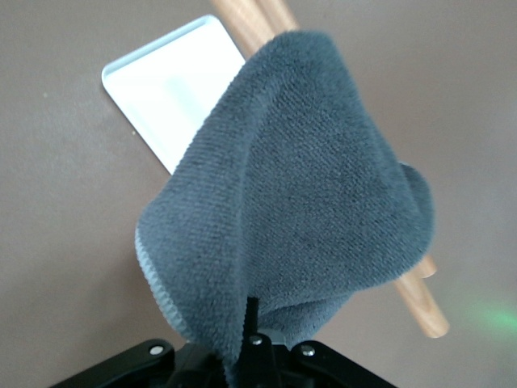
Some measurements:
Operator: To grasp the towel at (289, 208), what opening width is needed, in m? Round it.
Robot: About 0.11 meters, judging by the image.
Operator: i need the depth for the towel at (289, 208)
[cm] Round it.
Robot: 13 centimeters, roughly.
